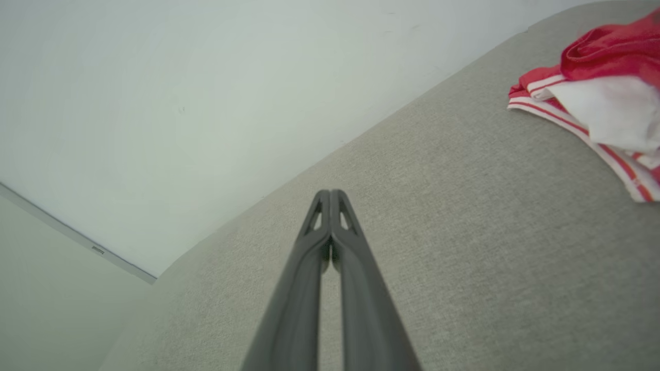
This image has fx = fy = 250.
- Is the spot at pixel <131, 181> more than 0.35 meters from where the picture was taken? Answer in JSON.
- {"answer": true}
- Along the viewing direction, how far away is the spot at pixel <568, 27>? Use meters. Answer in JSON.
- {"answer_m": 0.301}
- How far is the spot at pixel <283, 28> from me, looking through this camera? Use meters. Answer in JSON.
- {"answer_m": 0.525}
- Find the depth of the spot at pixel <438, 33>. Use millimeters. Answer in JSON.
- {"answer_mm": 515}
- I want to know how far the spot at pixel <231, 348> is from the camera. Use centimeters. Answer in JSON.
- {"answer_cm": 26.8}
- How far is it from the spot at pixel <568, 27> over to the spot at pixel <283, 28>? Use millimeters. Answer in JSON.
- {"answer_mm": 477}
